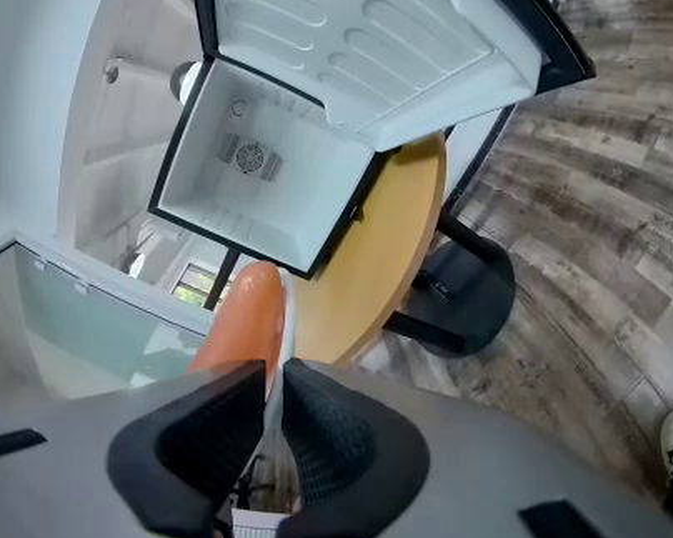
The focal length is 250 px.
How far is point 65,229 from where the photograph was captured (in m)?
1.061

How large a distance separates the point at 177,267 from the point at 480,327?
420.9cm

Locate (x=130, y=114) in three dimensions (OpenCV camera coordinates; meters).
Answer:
(-2.935, -2.259, 2.452)

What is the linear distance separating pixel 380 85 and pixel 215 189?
1.852 ft

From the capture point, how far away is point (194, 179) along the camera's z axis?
2.077ft

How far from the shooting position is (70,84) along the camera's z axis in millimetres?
612

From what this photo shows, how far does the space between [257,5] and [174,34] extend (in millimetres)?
4059

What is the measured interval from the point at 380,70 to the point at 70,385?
2.835 m

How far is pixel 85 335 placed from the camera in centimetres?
117.3

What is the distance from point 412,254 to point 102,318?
5.801 feet

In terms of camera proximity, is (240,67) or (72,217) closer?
(240,67)

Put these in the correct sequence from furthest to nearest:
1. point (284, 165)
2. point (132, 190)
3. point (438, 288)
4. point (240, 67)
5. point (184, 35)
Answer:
point (132, 190) > point (184, 35) > point (438, 288) > point (284, 165) > point (240, 67)

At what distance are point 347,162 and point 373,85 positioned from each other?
30.9 centimetres

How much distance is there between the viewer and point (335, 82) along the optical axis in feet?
1.234

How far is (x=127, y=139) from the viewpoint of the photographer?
271.7 cm

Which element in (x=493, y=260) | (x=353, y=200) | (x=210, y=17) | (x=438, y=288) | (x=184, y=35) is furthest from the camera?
(x=184, y=35)

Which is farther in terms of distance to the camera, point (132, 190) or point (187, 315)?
point (132, 190)

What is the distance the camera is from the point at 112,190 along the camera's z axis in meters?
2.788

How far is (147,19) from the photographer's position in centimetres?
158.2

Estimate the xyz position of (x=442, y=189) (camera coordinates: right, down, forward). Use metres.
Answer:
(0.190, -0.135, 0.429)

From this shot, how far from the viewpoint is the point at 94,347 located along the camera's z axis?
1.230 m

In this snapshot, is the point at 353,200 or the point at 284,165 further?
the point at 284,165

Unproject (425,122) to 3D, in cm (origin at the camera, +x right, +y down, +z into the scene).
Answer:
(14.7, -22.0, 35.2)
